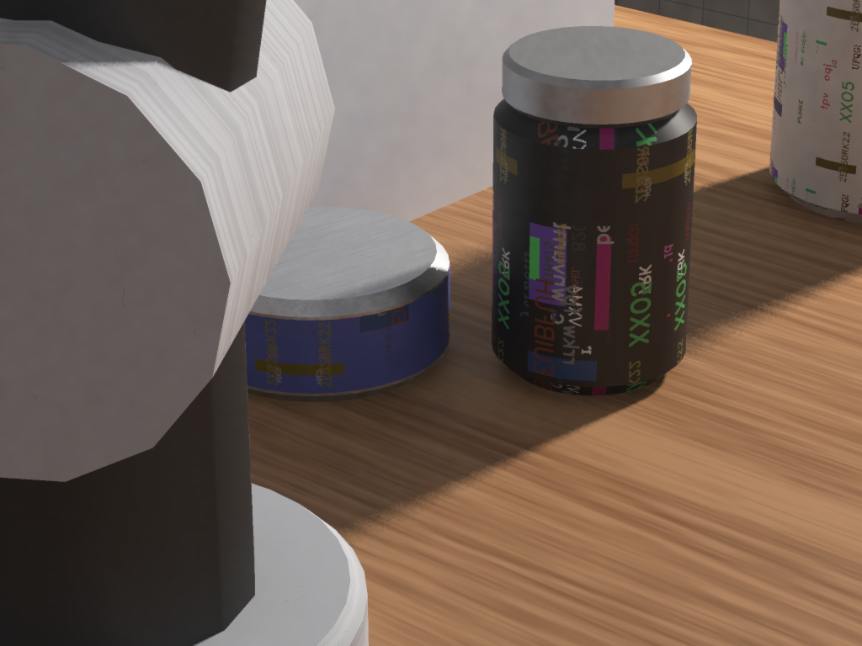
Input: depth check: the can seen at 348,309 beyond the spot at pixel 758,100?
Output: No.
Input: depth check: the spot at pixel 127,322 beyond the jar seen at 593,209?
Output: No.
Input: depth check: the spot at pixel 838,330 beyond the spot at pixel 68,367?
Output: Yes.
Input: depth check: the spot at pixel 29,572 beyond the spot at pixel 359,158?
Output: No.
